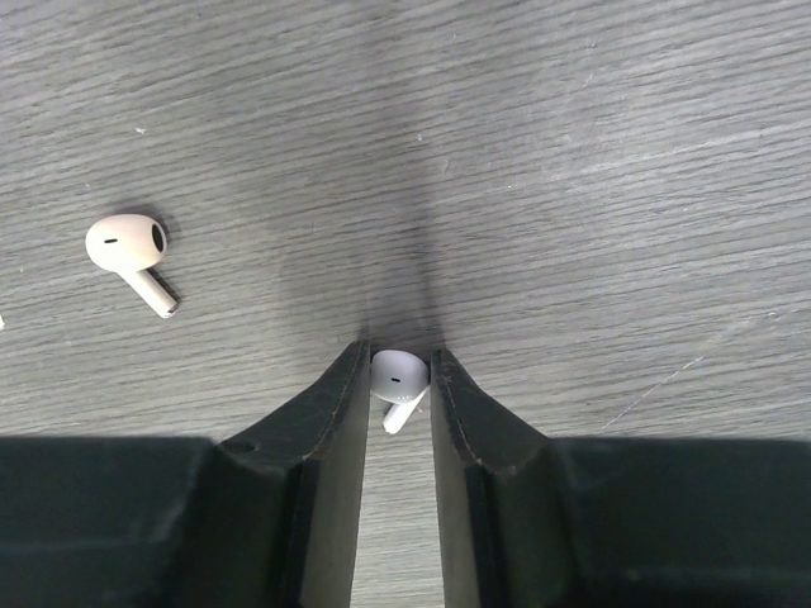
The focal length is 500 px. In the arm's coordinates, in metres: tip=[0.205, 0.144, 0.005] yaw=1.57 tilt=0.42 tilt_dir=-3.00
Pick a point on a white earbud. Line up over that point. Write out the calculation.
White earbud: pixel (398, 370)
Spot straight below the gripper: (398, 363)
Offset right in the image: about 0.000 m
Offset up in the image: about 0.000 m
Image right, in the arm's axes = (cos(yaw), sin(yaw)) = (cos(1.57), sin(1.57)) = (0.001, 1.000)
Image up, in the arm's axes = (-sin(yaw), cos(yaw)) = (-1.000, 0.001)
Move = offset right * image right + offset up * image up = 0.000 * (0.001, 1.000) + 0.000 * (-1.000, 0.001) = (0.000, 0.000) m
Goal = tip + move = (0.205, 0.144) + (0.000, 0.000) = (0.205, 0.144) m
Distance to move = sqrt(0.000^2 + 0.000^2) = 0.000 m
Lined up to begin with (within 0.02 m)? 0.000 < 0.02, so yes
